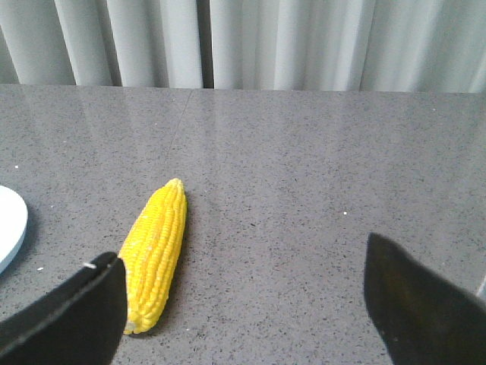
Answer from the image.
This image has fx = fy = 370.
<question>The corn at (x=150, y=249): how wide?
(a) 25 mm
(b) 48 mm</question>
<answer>(b) 48 mm</answer>
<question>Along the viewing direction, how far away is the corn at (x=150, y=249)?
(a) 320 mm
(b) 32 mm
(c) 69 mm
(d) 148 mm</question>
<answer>(a) 320 mm</answer>
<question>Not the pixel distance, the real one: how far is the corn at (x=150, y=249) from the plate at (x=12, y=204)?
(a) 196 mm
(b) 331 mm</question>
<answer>(a) 196 mm</answer>
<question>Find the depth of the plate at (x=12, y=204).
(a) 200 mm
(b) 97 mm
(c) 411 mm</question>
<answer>(c) 411 mm</answer>
